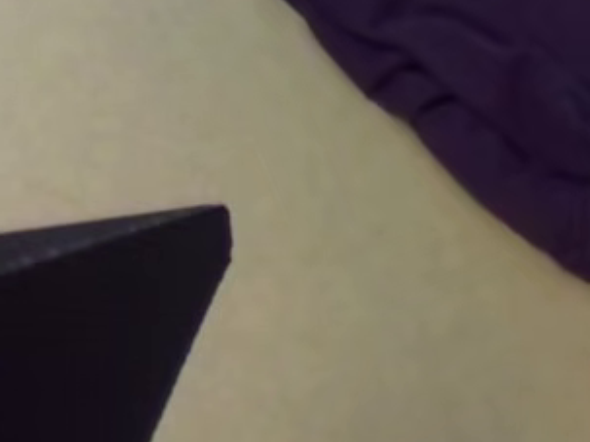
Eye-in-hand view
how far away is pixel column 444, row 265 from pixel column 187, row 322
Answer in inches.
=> 9.5 inches.
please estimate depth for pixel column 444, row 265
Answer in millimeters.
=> 325 millimeters.
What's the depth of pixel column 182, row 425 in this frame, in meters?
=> 0.265 meters.
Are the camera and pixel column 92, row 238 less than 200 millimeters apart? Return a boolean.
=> True
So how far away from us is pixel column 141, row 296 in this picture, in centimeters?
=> 8.7 centimeters.
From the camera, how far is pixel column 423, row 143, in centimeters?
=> 35.8 centimeters.
